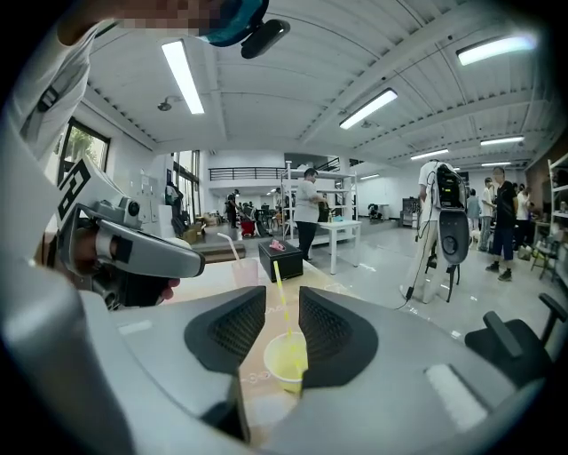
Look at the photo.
### I'd like to know which is nearer the camera: point <304, 234> or point <227, 256>.
point <304, 234>

### I'd like to know which is nearer the camera: point <349, 272> or point <305, 114>.
point <349, 272>

### I'd like to know which is nearer the camera: point <361, 131> or point <372, 155>.
point <361, 131>

### Please tell me the depth of point <361, 248> as seen from the camera.
roughly 2.84 m

